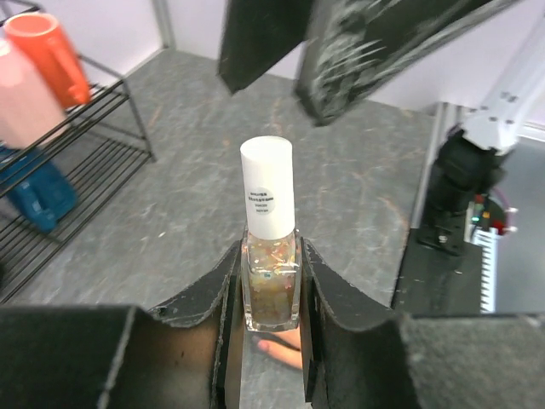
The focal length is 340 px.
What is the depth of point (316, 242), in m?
0.518
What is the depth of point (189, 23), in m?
0.863
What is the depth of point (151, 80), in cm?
78.9
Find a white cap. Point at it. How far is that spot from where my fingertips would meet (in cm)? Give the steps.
Where the fingertips would meet: pixel (273, 247), depth ≈ 14.9 cm
White cap: pixel (266, 187), depth ≈ 10.2 cm
Forward = object depth − fingertip depth = 10.2 − 14.9 = -4.7 cm
Right of the fingertips ≈ -0.2 cm
Down from the fingertips ≈ -2.4 cm
Distance = √(forward² + right² + down²) = √((-4.7)² + (-0.2)² + (-2.4)²) = 5.3 cm
